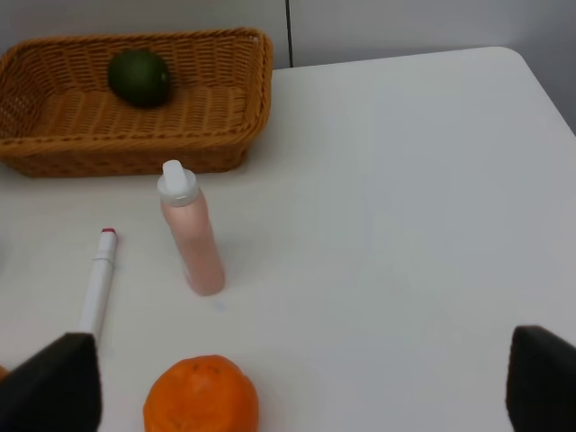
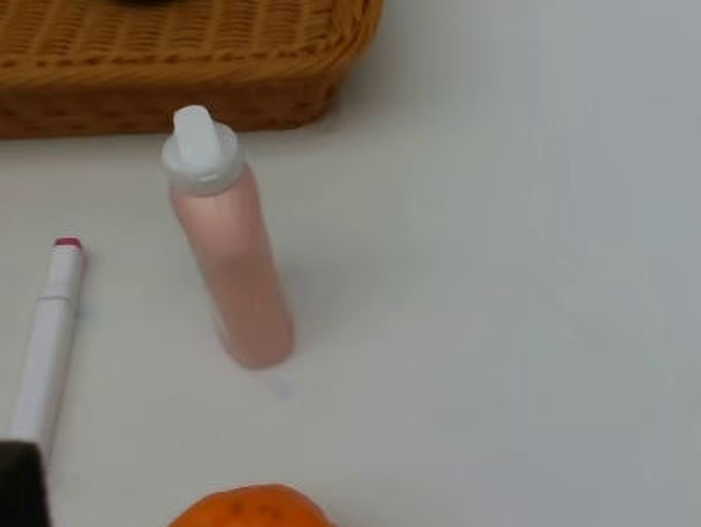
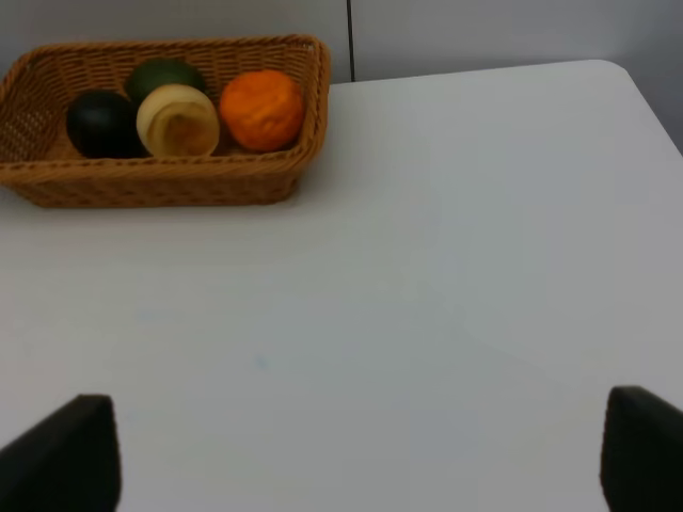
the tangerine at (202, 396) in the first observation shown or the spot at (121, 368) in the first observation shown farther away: The spot at (121, 368) in the first observation shown
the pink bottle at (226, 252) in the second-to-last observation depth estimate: 15.0 inches
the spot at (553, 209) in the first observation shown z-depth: 19.3 inches
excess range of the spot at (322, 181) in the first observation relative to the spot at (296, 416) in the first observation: 6.1 inches
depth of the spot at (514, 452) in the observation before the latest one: 16.4 inches
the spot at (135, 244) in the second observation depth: 20.1 inches
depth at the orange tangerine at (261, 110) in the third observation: 21.8 inches
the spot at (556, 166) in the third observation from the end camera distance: 20.7 inches
